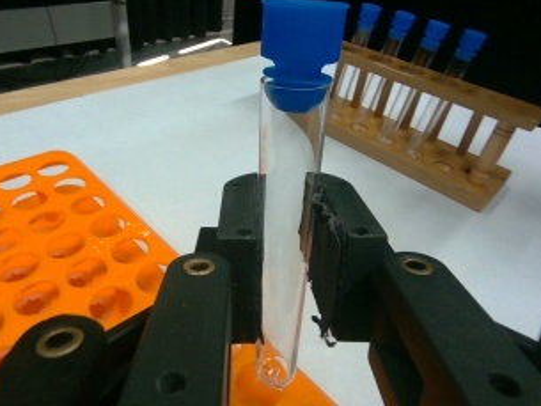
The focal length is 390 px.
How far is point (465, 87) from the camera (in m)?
0.312
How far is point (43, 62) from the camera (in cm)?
201.5
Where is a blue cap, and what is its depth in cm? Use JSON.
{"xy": [474, 38], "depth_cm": 29.2}
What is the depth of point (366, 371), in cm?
20.2
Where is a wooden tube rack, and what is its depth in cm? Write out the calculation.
Pixel: (465, 176)
Endpoints: (411, 175), (445, 76)
Size in pixels = sqrt((445 - 411)^2 + (175 - 76)^2) = 105 px
Physical size ≈ 8.8 cm
Distance = focal length * physical size / size in pixels = 390 * 8.8 / 105 = 32.7 cm
